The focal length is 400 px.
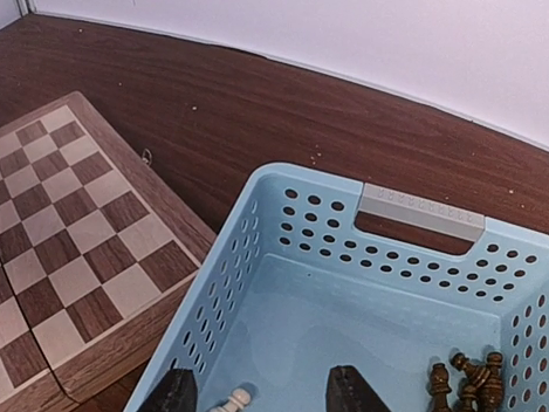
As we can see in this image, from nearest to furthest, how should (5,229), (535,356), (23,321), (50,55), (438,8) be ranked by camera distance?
1. (535,356)
2. (23,321)
3. (5,229)
4. (438,8)
5. (50,55)

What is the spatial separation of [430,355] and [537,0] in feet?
1.200

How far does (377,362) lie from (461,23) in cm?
35.9

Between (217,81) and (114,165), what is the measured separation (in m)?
0.185

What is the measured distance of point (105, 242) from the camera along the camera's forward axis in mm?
265

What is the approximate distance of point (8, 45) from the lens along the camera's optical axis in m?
0.519

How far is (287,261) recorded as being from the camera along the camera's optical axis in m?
0.289

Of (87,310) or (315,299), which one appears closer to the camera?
(87,310)

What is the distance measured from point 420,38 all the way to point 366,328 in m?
0.332

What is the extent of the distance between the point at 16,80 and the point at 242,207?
440 mm

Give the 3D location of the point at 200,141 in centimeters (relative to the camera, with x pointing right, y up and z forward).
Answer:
(-7.1, 6.2, 37.4)

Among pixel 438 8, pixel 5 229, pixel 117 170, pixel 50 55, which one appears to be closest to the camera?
pixel 5 229

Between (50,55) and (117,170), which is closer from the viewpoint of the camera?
(117,170)

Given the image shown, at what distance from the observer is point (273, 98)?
0.426m

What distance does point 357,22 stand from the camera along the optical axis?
0.430 m

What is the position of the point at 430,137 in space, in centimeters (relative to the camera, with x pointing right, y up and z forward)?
(16.7, 7.1, 39.8)

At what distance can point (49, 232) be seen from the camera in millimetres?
266

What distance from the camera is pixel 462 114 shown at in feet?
1.447

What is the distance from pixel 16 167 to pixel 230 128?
211 millimetres

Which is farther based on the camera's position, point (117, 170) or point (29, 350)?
point (117, 170)

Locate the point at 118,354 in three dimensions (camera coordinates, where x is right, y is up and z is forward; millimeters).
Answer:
(-91, -90, 214)

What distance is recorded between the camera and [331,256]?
0.273 metres

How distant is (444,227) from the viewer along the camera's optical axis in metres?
0.225
